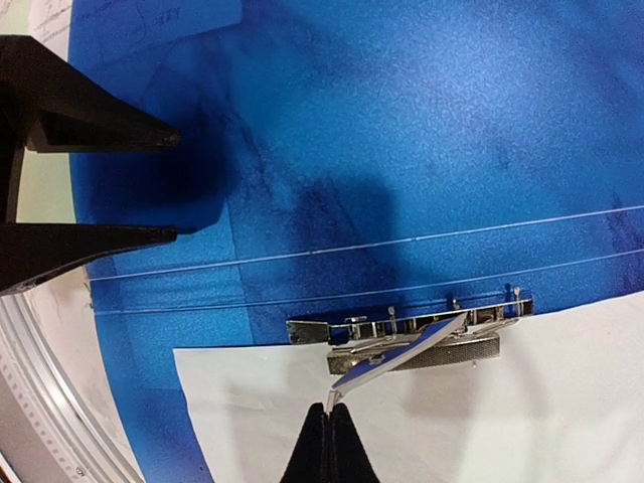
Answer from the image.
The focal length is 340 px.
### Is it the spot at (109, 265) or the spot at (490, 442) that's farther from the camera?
spot at (109, 265)

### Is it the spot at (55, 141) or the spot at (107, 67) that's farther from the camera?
spot at (107, 67)

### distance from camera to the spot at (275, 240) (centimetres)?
13.6

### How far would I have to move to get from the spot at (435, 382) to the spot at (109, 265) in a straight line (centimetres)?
16.7

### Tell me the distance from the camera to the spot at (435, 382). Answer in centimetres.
12.8

